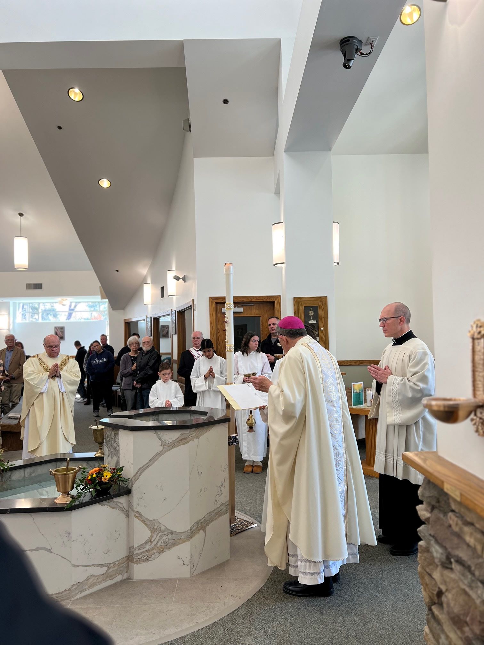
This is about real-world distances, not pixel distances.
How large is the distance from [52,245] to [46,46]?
9378 millimetres

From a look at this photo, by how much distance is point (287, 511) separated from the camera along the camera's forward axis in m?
2.86

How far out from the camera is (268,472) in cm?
303

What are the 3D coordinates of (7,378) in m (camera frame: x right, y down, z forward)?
(-3.54, 0.85, 7.40)

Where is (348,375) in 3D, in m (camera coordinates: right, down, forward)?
(1.55, 0.77, 7.16)

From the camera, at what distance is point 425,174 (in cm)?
719

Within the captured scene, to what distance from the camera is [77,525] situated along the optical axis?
9.38ft

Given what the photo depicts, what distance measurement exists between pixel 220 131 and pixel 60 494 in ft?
15.9

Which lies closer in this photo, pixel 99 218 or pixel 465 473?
pixel 465 473

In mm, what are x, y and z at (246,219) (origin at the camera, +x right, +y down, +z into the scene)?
(65, -1444, 6863)

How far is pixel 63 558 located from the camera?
2.83 metres

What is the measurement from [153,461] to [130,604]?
31.3 inches

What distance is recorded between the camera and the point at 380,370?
11.4 ft

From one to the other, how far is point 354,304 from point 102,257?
6.16 meters

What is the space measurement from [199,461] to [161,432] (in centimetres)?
33

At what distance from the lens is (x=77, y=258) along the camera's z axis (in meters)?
14.5

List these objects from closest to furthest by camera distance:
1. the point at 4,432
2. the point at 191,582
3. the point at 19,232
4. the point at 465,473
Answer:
the point at 465,473
the point at 191,582
the point at 4,432
the point at 19,232

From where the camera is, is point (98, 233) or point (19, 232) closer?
point (98, 233)

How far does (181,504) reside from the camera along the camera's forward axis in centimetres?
314

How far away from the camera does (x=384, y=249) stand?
7168 mm

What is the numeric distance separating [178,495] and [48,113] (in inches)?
260

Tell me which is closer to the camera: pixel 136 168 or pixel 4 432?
pixel 4 432

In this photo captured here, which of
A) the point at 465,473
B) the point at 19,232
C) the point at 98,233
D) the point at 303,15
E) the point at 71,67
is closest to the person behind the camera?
the point at 465,473
